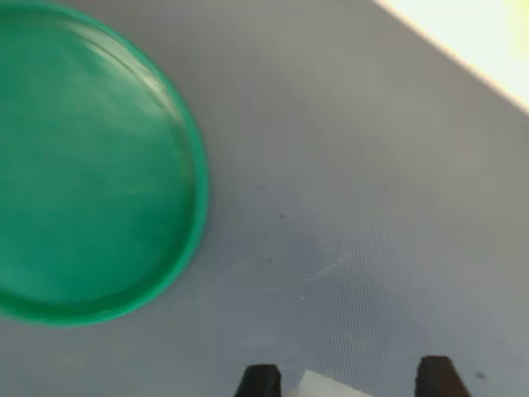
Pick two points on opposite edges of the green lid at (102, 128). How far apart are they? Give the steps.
Actual size ≈ 8.1 cm
Opposite edges: (102, 24), (102, 321)
Size in the image = 321 - 24 = 297 px
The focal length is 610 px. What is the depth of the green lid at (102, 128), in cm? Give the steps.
Depth = focal length · actual size / size in the image = 610 · 8.1 / 297 = 16.6 cm
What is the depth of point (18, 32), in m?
0.157
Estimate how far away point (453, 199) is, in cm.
17.7
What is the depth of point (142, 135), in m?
0.166
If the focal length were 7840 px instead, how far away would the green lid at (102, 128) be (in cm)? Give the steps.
Depth = focal length · actual size / size in the image = 7840 · 8.1 / 297 = 213.8 cm
